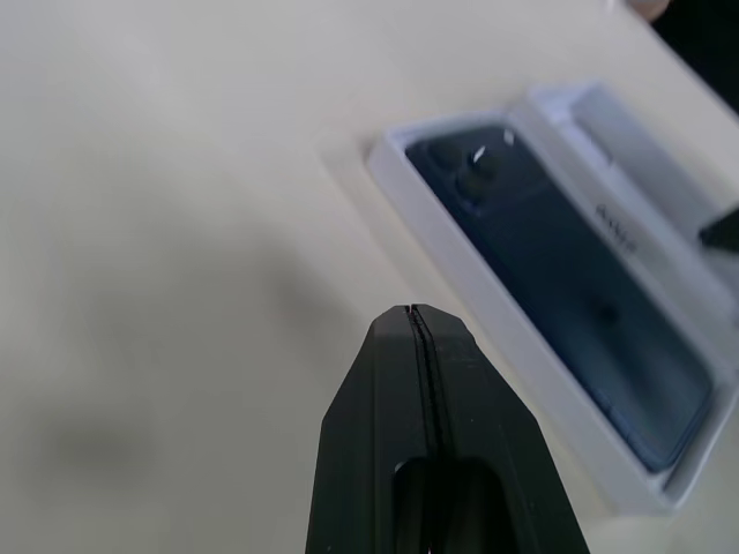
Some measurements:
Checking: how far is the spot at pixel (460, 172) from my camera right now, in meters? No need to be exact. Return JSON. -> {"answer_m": 0.19}
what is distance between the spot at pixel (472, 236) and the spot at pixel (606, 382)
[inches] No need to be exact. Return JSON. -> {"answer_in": 3}
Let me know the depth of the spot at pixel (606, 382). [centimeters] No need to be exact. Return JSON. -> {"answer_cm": 17}
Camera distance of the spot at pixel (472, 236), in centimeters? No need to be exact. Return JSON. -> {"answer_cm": 18}
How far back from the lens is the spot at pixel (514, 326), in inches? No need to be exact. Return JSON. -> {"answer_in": 7}
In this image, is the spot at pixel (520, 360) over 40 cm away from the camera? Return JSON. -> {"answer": false}
